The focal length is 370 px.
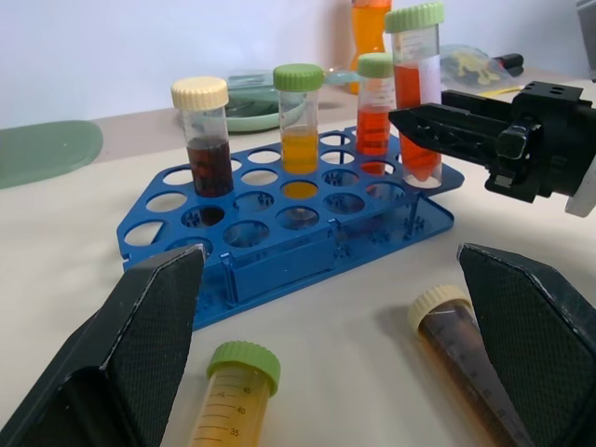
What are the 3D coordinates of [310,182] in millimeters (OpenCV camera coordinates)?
(10, -31, 272)

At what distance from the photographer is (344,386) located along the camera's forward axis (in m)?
0.18

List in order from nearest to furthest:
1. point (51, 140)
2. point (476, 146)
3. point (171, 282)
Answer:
point (171, 282) < point (476, 146) < point (51, 140)

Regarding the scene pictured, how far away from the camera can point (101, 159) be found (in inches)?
16.74

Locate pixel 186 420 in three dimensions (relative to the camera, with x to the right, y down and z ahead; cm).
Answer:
(-5.2, 9.3, 17.2)

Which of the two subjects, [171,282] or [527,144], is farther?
[527,144]

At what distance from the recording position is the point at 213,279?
9.26 inches

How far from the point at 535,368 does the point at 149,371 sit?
0.239 feet

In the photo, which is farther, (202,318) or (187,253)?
(202,318)

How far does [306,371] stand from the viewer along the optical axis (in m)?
0.19

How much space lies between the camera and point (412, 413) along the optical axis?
16.9 centimetres

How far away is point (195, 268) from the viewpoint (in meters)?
0.09

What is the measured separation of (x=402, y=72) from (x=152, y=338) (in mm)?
224

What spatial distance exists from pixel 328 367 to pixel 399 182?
0.14 metres

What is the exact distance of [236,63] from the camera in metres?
0.59

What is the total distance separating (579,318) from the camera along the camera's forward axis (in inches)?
2.42

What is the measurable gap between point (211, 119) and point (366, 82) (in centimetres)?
12.2

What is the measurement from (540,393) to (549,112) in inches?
6.79

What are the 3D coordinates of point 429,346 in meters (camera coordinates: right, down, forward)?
(0.068, 0.063, 0.187)

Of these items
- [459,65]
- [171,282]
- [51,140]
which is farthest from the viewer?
[459,65]

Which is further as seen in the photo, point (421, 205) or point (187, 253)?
point (421, 205)

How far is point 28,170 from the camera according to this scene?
398 mm

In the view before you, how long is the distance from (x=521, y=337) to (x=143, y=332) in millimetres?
74
